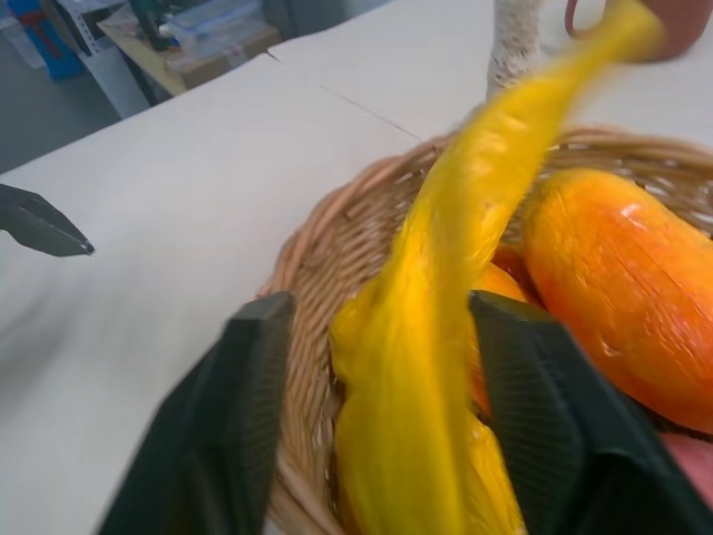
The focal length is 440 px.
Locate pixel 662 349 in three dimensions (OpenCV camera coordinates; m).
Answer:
(0.090, 0.024, 0.126)

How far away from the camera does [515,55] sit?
178 mm

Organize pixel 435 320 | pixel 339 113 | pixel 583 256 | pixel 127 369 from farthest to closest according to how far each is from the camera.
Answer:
1. pixel 339 113
2. pixel 127 369
3. pixel 583 256
4. pixel 435 320

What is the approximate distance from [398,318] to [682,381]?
0.087m

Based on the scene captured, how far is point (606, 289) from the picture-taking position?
14.1 cm

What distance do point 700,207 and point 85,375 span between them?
34.7 cm

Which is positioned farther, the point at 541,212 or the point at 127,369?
the point at 127,369

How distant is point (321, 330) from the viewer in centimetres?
18.1

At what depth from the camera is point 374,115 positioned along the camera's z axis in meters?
0.420

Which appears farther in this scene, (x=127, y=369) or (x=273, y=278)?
(x=127, y=369)

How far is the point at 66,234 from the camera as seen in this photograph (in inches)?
7.92

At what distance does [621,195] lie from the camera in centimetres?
15.4

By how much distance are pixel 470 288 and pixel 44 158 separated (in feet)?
1.827

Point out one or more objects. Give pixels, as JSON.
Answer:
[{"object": "banana", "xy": [445, 324]}]

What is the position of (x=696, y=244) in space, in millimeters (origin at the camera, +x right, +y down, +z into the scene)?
(108, -7, 136)

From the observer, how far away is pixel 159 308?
0.997 ft

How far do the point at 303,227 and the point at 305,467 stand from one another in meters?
0.089

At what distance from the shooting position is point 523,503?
0.073m
